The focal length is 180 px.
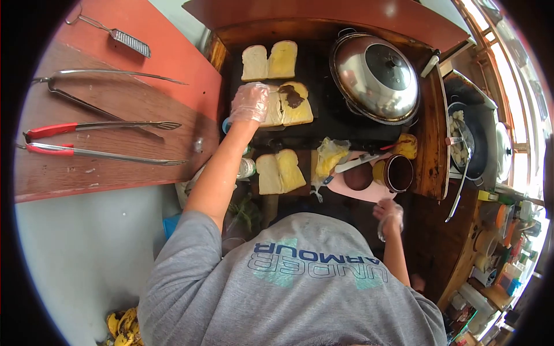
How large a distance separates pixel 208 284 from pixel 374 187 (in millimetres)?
668

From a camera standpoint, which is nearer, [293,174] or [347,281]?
[347,281]

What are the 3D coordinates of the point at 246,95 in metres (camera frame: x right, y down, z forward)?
(-0.091, -0.192, 0.373)

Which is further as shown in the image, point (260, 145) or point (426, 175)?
point (260, 145)

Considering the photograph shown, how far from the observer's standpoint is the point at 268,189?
688 millimetres

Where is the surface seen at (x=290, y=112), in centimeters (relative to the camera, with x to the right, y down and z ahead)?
(1.2, -20.1, 51.8)

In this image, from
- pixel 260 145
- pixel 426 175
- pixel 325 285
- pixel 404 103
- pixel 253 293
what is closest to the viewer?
pixel 253 293

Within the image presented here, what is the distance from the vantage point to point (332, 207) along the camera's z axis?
1375mm

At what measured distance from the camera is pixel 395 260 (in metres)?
0.401

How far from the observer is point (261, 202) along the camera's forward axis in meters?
1.172

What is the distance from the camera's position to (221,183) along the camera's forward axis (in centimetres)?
36.7

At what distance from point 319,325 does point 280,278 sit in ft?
0.292

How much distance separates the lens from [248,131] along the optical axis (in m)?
0.383

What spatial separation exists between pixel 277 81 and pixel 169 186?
524mm

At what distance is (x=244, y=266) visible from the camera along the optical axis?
0.768ft

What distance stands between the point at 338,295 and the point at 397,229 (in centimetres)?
36.2

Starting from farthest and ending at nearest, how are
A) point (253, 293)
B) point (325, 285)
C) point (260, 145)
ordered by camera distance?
point (260, 145) → point (325, 285) → point (253, 293)

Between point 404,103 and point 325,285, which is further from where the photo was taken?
point 404,103

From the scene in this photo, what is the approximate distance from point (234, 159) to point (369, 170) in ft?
1.697

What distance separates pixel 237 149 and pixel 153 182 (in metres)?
0.214

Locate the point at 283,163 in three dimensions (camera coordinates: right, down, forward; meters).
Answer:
(-0.010, -0.056, 0.664)

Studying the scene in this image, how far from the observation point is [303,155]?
2.211 ft

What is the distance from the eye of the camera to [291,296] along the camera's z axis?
0.189 metres
